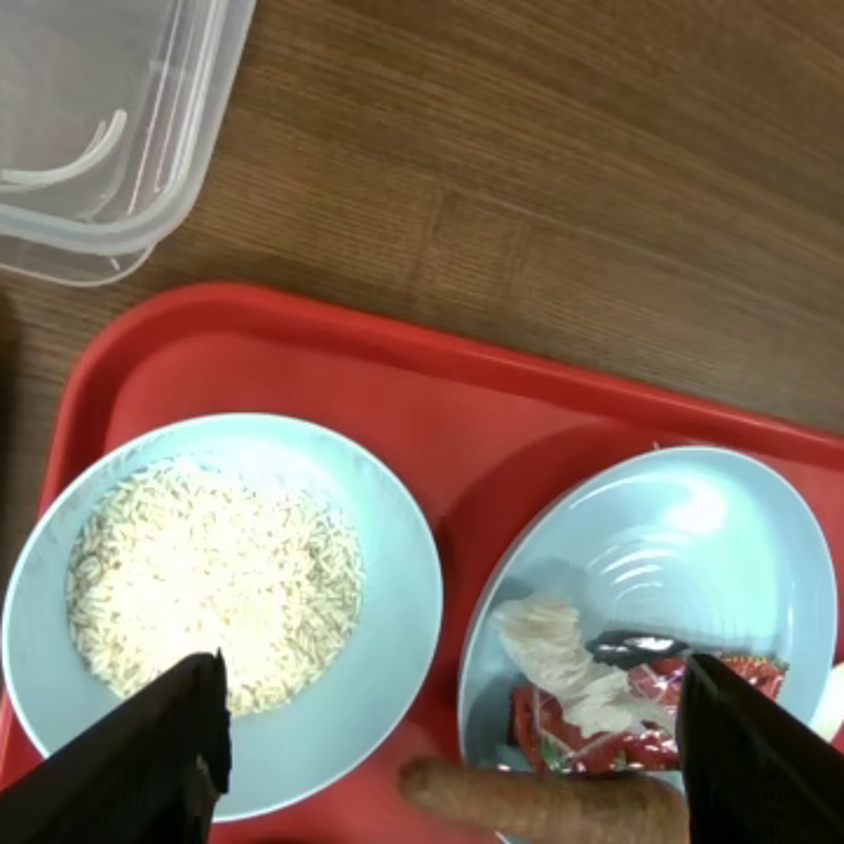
> Is the carrot left or right of the robot hand?
Right.
> depth from camera for the carrot
Measure in millimetres.
About 270 mm.
> As seen by the hand camera, should the hand move up or down to line up on the carrot?
Down.
